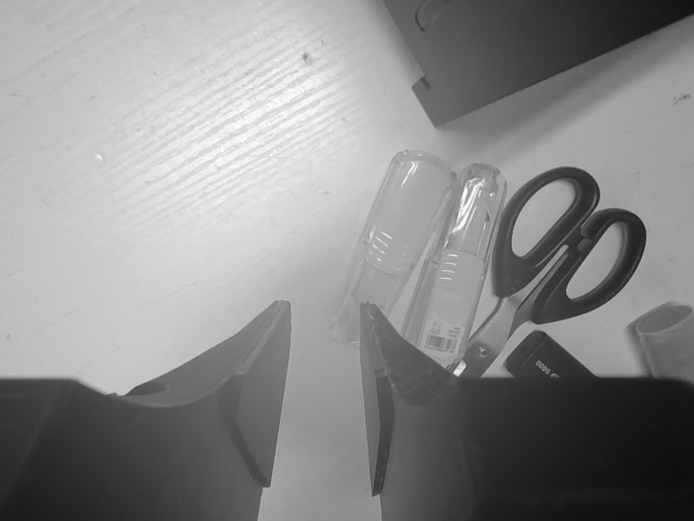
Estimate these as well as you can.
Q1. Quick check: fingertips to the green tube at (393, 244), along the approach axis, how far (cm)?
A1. 3.3 centimeters or so.

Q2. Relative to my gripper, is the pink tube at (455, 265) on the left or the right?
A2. For the pink tube at (455, 265), it's right.

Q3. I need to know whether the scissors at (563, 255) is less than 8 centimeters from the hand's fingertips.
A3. No.

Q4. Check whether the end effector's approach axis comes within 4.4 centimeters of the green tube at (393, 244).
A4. Yes.

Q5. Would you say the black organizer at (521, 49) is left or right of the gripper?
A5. Right!

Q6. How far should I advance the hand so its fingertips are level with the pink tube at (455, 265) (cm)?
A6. The pink tube at (455, 265) is 2.9 centimeters ahead.

